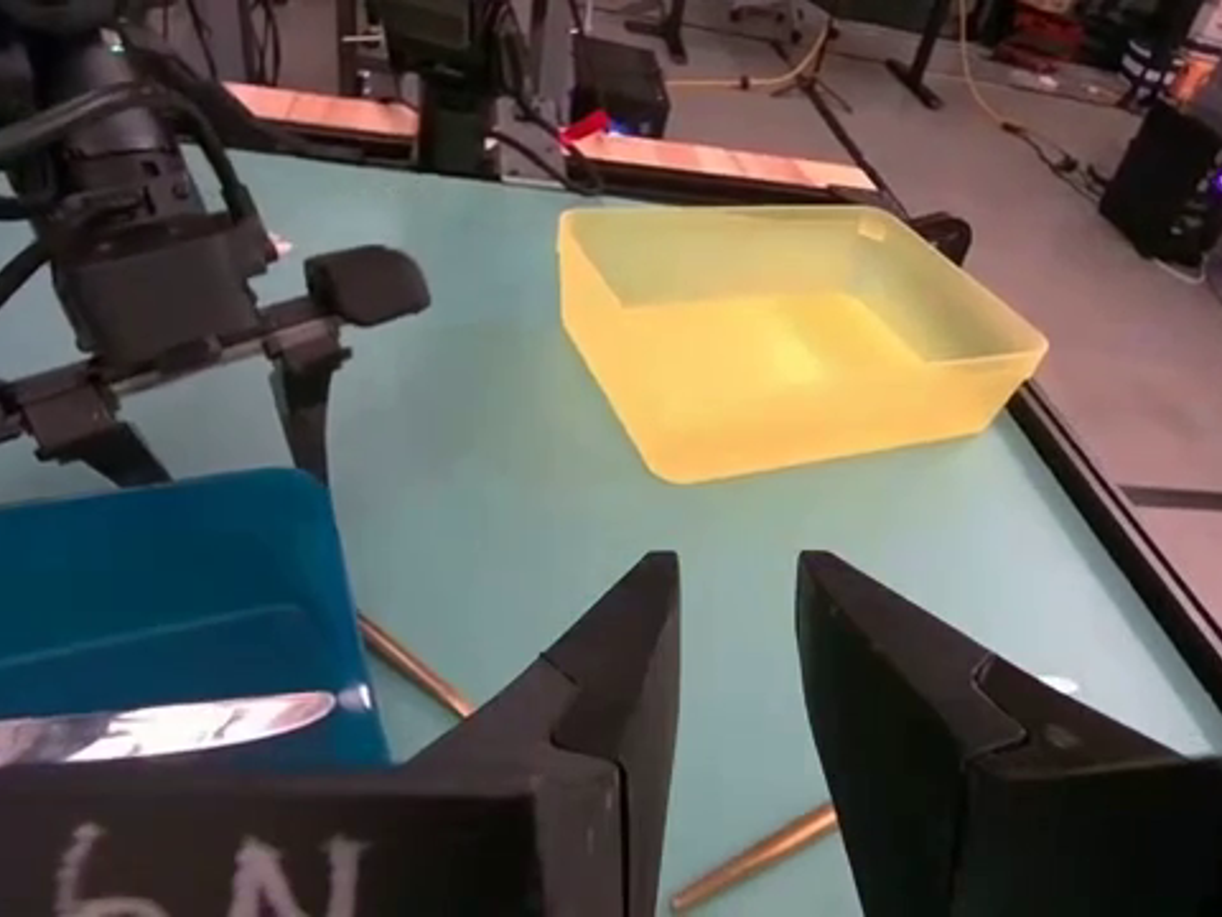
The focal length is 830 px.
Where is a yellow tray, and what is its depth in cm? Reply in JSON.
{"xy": [793, 342], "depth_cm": 55.9}
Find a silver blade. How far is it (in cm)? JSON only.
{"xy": [187, 727], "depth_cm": 27.8}
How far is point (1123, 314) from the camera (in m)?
2.748
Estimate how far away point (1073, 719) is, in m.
0.066
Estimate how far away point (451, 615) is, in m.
0.341
